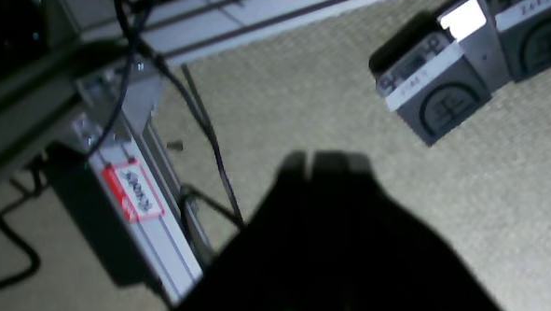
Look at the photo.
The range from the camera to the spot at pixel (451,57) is 55.5 cm.
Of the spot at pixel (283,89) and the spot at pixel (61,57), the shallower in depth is the spot at pixel (61,57).
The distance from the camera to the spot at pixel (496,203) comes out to 66.3 cm.
